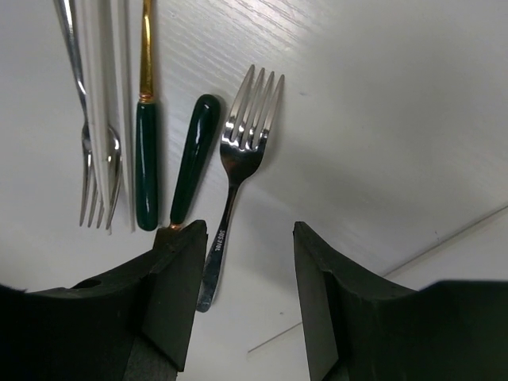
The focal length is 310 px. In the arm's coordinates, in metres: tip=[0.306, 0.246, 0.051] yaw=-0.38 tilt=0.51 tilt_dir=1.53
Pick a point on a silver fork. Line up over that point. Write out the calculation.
Silver fork: at (252, 109)
Going straight down, the gripper lands at: (263, 198)
Gap right in the picture ≈ -0.005 m
Gap up in the picture ≈ 0.051 m
Picture right, in the arm's axes = (cos(yaw), sin(yaw)) = (cos(-0.38), sin(-0.38)) = (0.929, -0.371)
Picture up, in the arm's axes = (-sin(yaw), cos(yaw)) = (0.371, 0.929)
Move = gap right · picture right + gap up · picture up = -0.005 · (0.929, -0.371) + 0.051 · (0.371, 0.929) = (0.014, 0.049) m
Target = tip + move = (0.306, 0.246) + (0.014, 0.049) = (0.320, 0.295) m
Length of the move = √(0.014² + 0.049²) = 0.051 m
Lined up to begin with (within 0.02 m)? 0.051 ≥ 0.02, so no
